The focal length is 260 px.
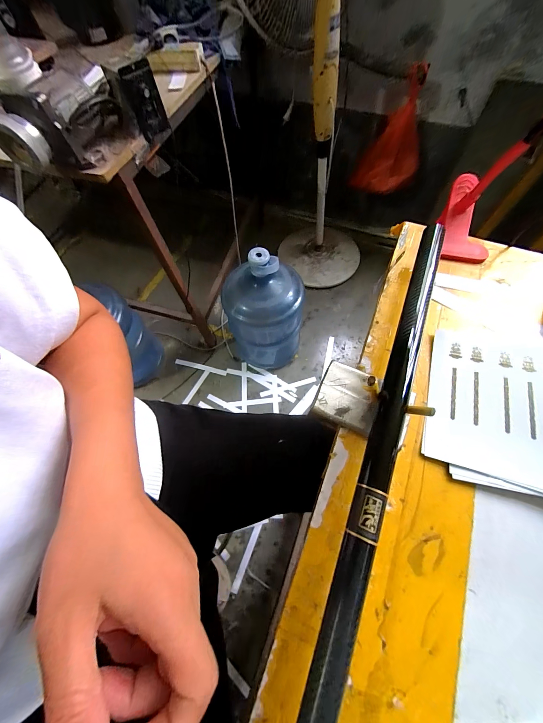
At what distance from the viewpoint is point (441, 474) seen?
0.21 meters

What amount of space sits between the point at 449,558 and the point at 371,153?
127.3 centimetres

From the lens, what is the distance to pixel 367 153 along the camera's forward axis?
1016mm

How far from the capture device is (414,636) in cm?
17.3

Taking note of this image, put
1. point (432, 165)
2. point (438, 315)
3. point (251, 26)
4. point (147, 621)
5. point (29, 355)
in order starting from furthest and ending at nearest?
1. point (432, 165)
2. point (251, 26)
3. point (438, 315)
4. point (29, 355)
5. point (147, 621)

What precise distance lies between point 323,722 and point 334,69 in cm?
111.2

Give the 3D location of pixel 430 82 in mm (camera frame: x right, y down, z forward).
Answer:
(489, -862, 800)

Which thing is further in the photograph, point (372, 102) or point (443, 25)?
point (372, 102)

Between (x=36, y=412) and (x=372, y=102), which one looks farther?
(x=372, y=102)

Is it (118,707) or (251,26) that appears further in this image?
(251,26)

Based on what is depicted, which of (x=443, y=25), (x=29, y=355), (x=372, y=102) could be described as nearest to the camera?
(x=29, y=355)

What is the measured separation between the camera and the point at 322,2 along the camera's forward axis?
0.63 m

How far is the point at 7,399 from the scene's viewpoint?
0.17m

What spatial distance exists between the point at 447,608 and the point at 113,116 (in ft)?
2.95

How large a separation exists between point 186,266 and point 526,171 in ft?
4.47

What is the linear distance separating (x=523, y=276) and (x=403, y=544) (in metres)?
0.32

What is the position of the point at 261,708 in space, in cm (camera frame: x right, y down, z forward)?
(-0.6, 21.5, 16.1)

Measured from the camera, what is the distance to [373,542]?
0.17 m

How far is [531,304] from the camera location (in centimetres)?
28.1

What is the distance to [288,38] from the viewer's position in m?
0.72

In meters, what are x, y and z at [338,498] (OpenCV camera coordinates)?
(0.054, 0.110, 0.208)

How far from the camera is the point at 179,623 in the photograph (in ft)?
0.42

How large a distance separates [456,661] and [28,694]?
0.35m
